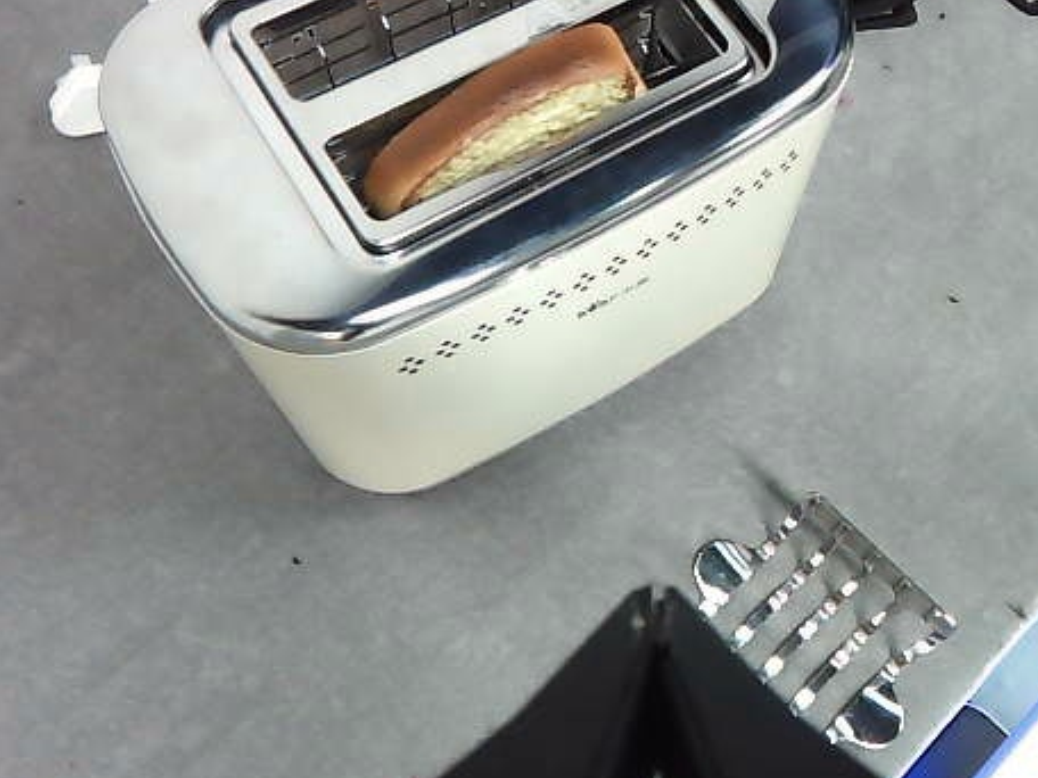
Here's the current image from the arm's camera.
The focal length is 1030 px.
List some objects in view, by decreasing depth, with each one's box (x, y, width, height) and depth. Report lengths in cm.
1. metal rack: [692, 494, 266, 257]; 47.1 cm
2. bread slice: [364, 23, 280, 193]; 32.6 cm

